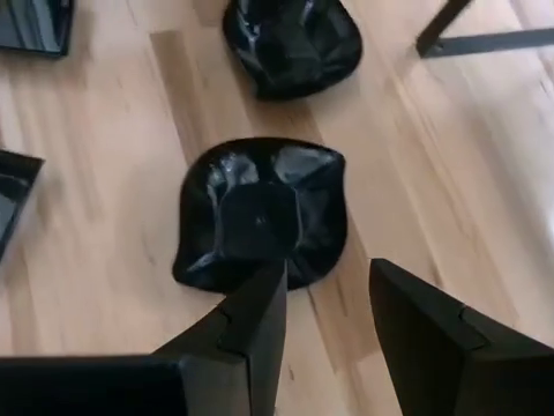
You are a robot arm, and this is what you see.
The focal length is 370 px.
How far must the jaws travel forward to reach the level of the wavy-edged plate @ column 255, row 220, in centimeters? 8.6cm
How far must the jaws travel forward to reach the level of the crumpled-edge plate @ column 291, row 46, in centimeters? 15.1cm
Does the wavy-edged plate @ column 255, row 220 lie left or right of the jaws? left
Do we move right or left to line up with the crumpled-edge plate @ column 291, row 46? left
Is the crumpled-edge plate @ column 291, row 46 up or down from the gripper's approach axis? up
